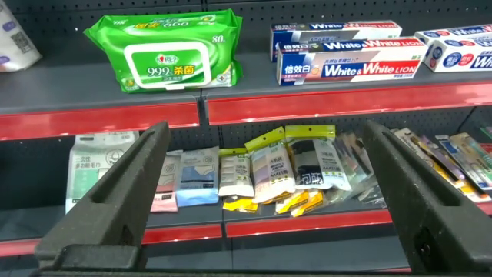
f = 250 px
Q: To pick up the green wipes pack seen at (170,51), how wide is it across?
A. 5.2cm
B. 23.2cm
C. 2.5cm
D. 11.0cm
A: D
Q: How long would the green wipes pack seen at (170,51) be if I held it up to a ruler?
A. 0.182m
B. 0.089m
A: A
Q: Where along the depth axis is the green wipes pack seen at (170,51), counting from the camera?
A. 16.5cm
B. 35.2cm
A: B
